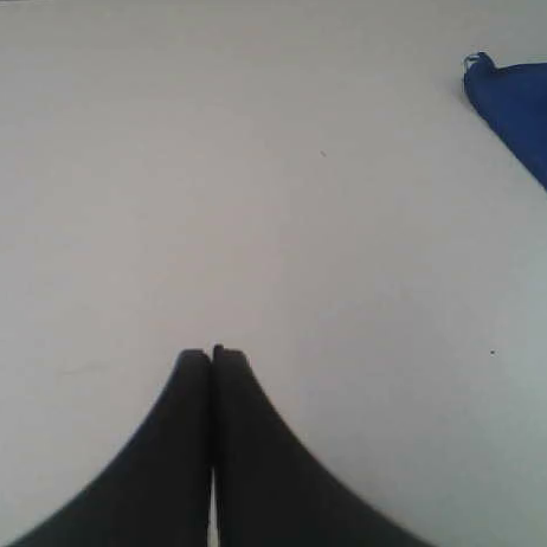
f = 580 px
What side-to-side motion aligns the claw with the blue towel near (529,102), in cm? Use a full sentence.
Compared with the fingertips, the blue towel near (529,102) sits off to the side by 23.8 cm right.

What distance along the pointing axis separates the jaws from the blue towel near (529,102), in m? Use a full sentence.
Along the tool axis, the blue towel near (529,102) sits beyond the tool tip by 0.337 m.

